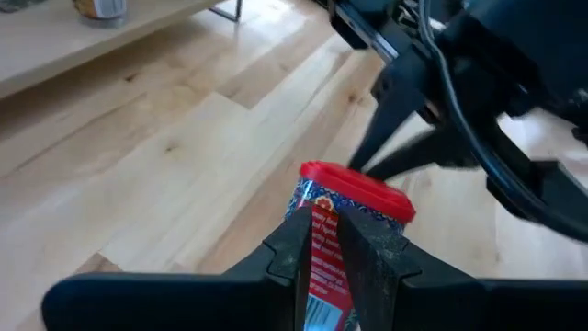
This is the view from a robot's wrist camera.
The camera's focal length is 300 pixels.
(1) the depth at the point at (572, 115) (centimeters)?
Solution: About 46.3cm from the camera.
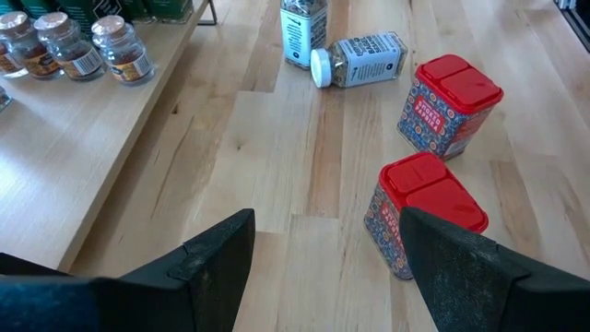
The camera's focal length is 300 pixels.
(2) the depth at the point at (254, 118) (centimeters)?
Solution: About 35.0cm from the camera.
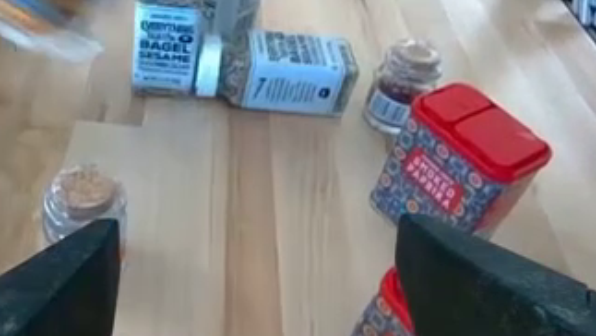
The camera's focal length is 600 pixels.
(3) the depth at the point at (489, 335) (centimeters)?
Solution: About 8.3cm from the camera.
